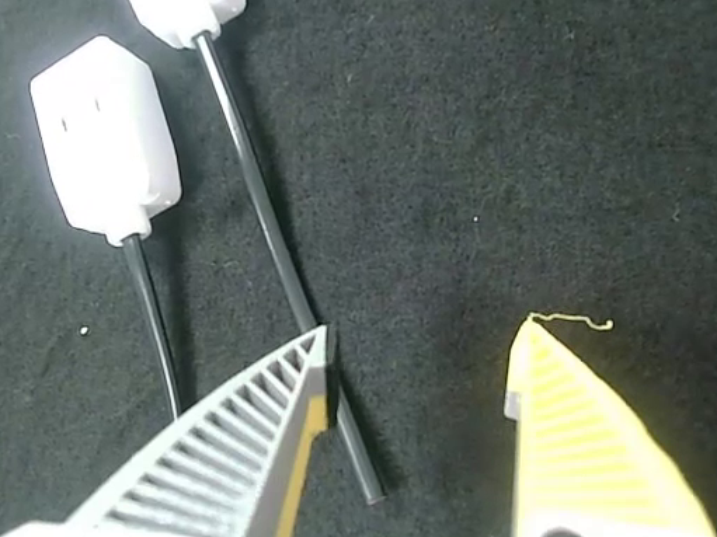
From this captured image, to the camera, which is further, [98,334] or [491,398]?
[98,334]

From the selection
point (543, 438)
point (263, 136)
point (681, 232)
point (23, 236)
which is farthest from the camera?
point (23, 236)

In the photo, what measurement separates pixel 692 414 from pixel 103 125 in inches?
6.20

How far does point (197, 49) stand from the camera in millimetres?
178

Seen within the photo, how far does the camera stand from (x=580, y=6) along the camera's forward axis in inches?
6.07

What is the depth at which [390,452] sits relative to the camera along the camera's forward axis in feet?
0.494

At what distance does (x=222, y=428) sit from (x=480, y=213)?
0.268 feet

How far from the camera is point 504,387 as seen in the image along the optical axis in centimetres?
14.5

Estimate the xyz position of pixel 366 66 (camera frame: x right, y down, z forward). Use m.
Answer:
(0.002, -0.055, 0.170)

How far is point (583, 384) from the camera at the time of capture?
105mm

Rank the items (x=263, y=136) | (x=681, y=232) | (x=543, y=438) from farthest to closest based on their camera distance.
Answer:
(x=263, y=136), (x=681, y=232), (x=543, y=438)

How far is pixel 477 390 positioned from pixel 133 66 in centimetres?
12.9

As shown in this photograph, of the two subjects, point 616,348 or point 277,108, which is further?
point 277,108

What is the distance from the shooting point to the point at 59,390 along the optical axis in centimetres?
18.4

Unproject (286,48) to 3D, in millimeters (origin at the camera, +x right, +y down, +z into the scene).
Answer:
(-20, -63, 180)

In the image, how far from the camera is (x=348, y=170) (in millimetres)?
167

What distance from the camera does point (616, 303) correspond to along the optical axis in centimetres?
14.0

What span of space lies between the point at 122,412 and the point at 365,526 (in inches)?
2.88

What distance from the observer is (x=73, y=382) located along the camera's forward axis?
0.183 metres

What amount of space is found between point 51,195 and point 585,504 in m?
0.178

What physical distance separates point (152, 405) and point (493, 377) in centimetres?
9.1

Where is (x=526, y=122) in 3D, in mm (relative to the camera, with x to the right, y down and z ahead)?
(41, -35, 154)

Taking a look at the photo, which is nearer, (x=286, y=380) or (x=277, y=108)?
(x=286, y=380)
